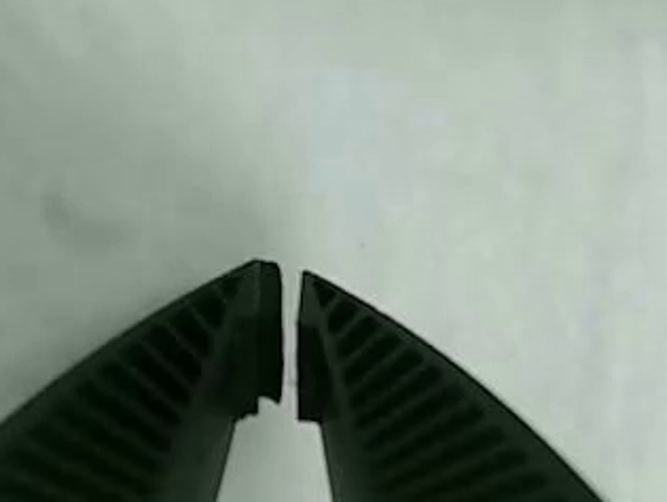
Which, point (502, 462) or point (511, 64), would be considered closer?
point (502, 462)

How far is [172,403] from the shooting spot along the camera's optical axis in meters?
0.103

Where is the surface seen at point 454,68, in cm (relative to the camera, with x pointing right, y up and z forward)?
(1.7, 2.5, 13.0)

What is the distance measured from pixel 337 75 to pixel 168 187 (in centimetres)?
2.8

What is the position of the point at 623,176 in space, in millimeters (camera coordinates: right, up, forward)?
(41, 10, 134)

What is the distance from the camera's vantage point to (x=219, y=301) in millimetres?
120

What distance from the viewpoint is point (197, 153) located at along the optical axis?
12.9cm

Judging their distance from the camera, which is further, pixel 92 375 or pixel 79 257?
pixel 79 257

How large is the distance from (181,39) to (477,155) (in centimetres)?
4.4

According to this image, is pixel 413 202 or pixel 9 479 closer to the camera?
pixel 9 479

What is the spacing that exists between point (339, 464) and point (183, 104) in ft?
0.174

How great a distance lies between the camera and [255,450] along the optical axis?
13.5cm

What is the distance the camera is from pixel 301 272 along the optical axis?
0.425 ft

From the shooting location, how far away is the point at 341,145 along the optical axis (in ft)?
0.426

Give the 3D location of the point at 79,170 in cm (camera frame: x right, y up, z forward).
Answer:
(-3.4, 1.1, 12.8)

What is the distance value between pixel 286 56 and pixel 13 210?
0.042m

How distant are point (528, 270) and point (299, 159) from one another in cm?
3.6

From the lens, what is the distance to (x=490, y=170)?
132mm

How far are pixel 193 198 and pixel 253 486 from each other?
41mm

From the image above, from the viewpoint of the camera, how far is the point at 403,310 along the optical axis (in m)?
0.134

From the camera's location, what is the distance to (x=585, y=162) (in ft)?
0.437
